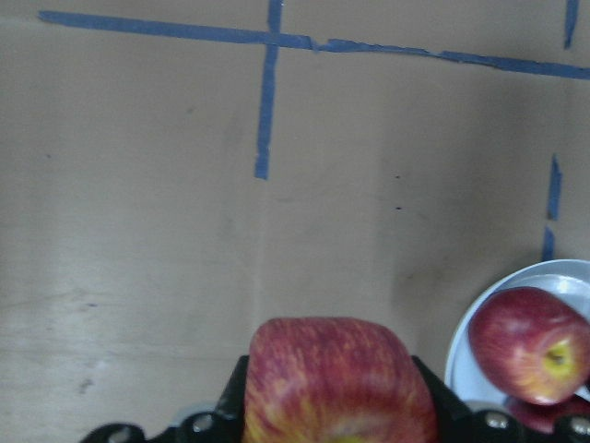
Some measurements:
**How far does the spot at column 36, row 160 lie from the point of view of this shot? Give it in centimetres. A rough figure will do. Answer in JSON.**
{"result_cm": 30}

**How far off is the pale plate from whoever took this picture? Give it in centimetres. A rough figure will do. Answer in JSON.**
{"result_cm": 33}

